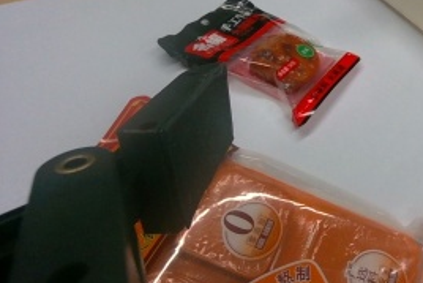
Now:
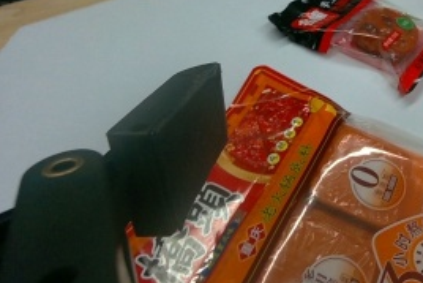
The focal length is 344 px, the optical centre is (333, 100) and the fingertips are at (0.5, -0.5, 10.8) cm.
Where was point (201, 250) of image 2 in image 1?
out of view
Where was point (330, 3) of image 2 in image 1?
[232, 27]
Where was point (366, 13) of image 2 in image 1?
[267, 39]
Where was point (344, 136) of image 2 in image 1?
[223, 177]
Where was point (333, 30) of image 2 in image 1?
[229, 57]
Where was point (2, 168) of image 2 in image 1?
out of view
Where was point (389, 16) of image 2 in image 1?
[289, 43]
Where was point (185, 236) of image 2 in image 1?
out of view
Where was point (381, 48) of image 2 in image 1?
[276, 77]
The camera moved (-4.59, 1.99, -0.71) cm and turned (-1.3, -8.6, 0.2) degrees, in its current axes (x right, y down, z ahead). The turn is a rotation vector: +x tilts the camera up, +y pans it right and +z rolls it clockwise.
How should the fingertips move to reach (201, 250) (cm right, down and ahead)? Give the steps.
In image 1: out of view, so can't triangulate
Depth ≈ 20.0 cm
Right of the camera = (x − centre x) × depth ÷ focal length = (201 − 333) × 20.0 ÷ 344 = -7.7 cm
Down from the camera = (y − centre y) × depth ÷ focal length = (250 − 100) × 20.0 ÷ 344 = 8.7 cm
Offset = (right, down, depth) − fingertips = (-7.7, 8.7, 20.0) − (0.5, -0.5, 10.8) = (-8.2, 9.2, 9.2) cm
Between the fingers? no
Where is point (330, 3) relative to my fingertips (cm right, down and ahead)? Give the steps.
In image 1: (232, 27)
Lens distortion: small
With the camera's turn undone = (232, 27) rotated by (1.3, 8.6, -0.2) degrees = (285, 22)
Shift in x = 285 − 330 = -45 px
Pixels from centre = 285 − 333 = -48 px
Depth = (focal length × move right − pixels from centre × move ahead) ÷ shift = (344 × (-4.59) − (-48) × (-0.71)) ÷ (-45) = (-1578.96 − 34.08) ÷ (-45) = -1613.04 ÷ (-45) = 35.8 cm
Right of the camera = (x − centre x) × depth ÷ focal length = (330 − 333) × 35.8 ÷ 344 = -0.3 cm
Down from the camera = (y − centre y) × depth ÷ focal length = (3 − 100) × 35.8 ÷ 344 = -10.1 cm
Offset = (right, down, depth) − fingertips = (-0.3, -10.1, 35.8) − (0.5, -0.5, 10.8) = (-0.8, -9.6, 25.0) cm
Between the fingers? no
